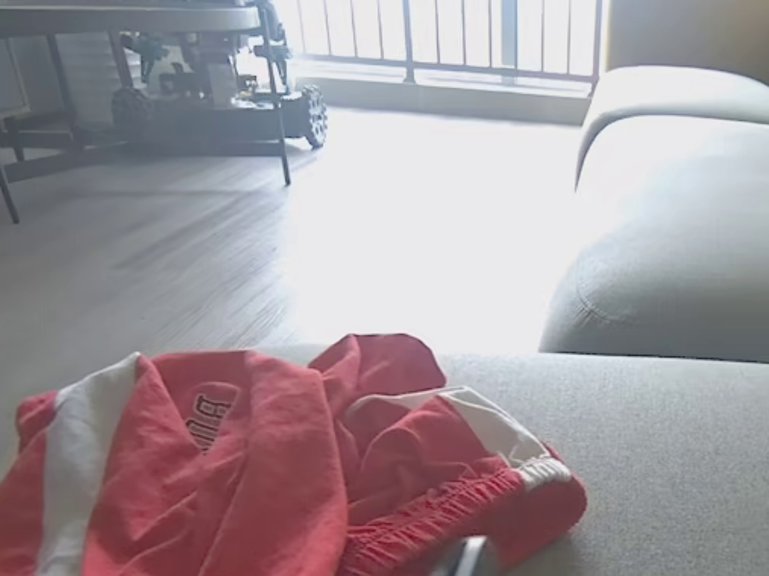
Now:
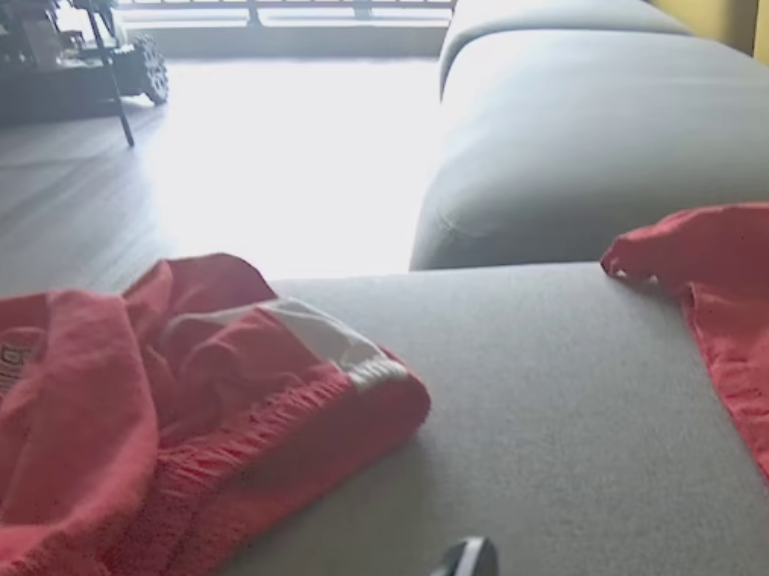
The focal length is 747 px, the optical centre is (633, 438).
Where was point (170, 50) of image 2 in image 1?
[332, 100]
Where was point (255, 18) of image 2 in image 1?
[411, 77]
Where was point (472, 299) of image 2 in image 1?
[618, 394]
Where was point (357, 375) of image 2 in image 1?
[525, 472]
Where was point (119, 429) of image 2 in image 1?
[313, 504]
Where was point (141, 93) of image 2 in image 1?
[302, 136]
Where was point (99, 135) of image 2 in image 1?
[260, 172]
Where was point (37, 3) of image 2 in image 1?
[221, 48]
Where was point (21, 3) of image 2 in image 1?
[208, 47]
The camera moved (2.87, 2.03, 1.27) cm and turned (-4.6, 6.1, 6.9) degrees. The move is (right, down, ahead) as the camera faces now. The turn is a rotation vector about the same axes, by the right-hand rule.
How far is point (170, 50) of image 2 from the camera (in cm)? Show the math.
In image 1: (332, 100)
Lens distortion: too large to triangulate
Depth by eye ≈ 301.5 cm
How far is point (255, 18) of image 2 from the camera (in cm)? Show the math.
In image 1: (411, 77)
Lens distortion: too large to triangulate
Depth by eye ≈ 306.0 cm
